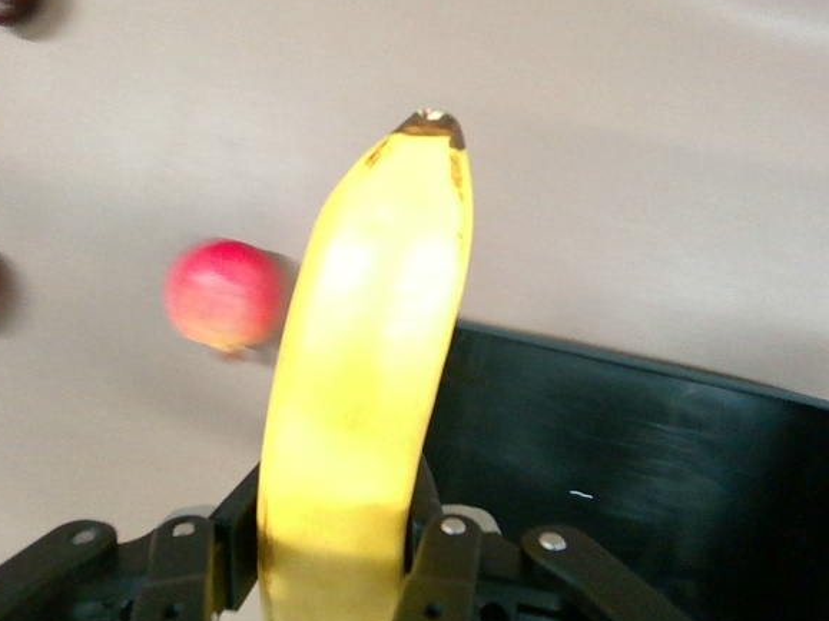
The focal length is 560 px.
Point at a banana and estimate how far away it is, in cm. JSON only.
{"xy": [364, 369], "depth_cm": 11.3}
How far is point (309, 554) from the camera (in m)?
0.119
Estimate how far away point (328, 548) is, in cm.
11.8
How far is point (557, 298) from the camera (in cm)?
40.5
